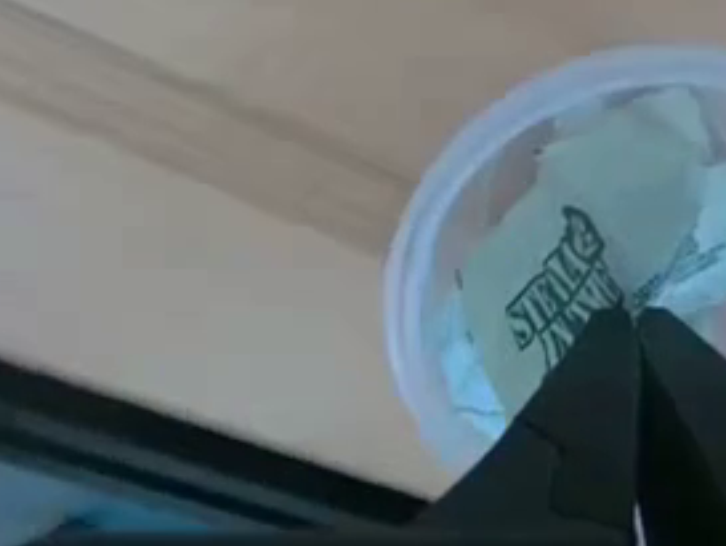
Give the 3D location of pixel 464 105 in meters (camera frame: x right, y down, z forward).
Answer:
(0.024, -0.039, 0.199)

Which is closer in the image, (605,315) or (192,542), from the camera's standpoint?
(192,542)

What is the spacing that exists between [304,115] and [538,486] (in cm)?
15.5

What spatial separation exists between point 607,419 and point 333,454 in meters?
0.189

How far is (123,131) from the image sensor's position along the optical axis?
0.213 metres

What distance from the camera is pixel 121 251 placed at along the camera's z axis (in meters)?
0.229

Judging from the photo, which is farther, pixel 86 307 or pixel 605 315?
pixel 86 307

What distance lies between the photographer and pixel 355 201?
0.704ft

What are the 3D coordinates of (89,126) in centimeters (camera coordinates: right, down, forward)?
(-6.1, -3.4, 21.3)

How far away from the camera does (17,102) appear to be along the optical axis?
21.3cm

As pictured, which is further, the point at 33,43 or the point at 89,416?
the point at 89,416

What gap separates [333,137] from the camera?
0.207 m

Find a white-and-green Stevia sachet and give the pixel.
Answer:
[597,262]

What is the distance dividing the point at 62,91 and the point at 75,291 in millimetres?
52

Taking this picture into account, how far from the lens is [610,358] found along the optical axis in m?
0.083

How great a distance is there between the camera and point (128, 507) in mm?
263

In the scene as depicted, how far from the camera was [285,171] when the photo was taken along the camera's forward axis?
0.699 ft

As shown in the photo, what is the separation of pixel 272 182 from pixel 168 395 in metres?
0.070
